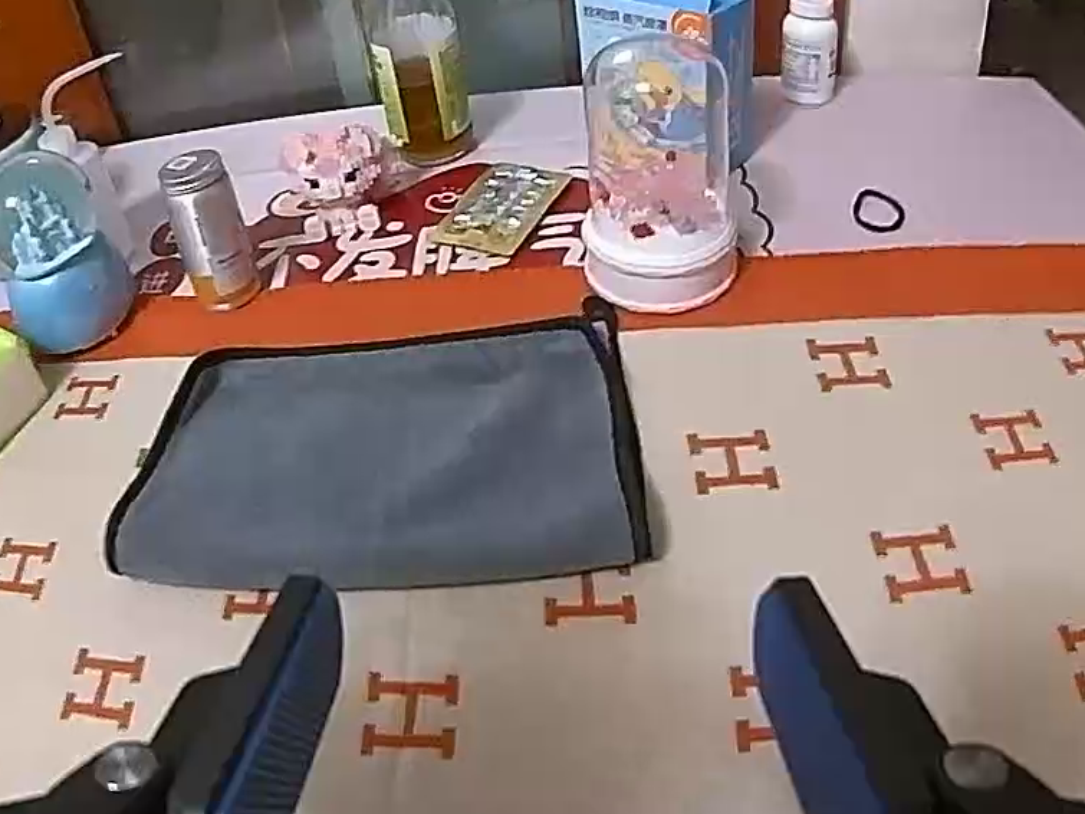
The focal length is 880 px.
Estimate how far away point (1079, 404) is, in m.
0.482
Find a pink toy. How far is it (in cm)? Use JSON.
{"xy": [347, 168], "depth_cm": 65.5}
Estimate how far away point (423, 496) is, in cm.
46.8
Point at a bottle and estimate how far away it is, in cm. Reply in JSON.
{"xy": [411, 26], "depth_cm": 67.1}
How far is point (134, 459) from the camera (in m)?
0.525
